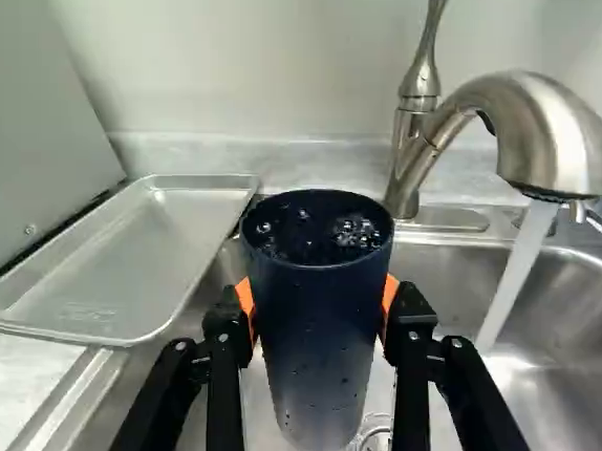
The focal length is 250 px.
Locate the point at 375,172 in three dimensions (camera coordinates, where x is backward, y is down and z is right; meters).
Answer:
(-0.422, -0.090, 0.128)

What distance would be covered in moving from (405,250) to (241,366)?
28.2 centimetres

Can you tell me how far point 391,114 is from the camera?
39.1 centimetres

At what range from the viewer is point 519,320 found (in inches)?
13.95

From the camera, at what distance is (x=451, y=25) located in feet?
1.03

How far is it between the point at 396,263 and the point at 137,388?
0.33 m

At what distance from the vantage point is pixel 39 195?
0.34 metres

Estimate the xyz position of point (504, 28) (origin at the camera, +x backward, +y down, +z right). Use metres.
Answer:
(-0.304, -0.257, 0.265)

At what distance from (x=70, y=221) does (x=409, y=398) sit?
1.628ft

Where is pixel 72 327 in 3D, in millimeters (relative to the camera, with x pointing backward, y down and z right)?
(-255, 101, -224)

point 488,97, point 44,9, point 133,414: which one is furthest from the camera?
point 44,9

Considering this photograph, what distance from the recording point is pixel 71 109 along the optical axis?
37.5 centimetres

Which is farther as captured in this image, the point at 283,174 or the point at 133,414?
the point at 283,174

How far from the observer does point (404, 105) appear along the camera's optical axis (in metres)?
0.28

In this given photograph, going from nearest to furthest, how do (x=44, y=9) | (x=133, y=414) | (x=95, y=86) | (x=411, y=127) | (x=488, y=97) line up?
(x=133, y=414) → (x=488, y=97) → (x=411, y=127) → (x=44, y=9) → (x=95, y=86)

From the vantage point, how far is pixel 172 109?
45.3cm

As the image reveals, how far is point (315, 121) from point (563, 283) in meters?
0.42

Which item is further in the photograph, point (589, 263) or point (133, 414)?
point (589, 263)

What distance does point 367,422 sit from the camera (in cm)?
34.9

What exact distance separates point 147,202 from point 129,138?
0.12m

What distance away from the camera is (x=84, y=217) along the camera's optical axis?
384mm

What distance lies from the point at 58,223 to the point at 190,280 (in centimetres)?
25.7
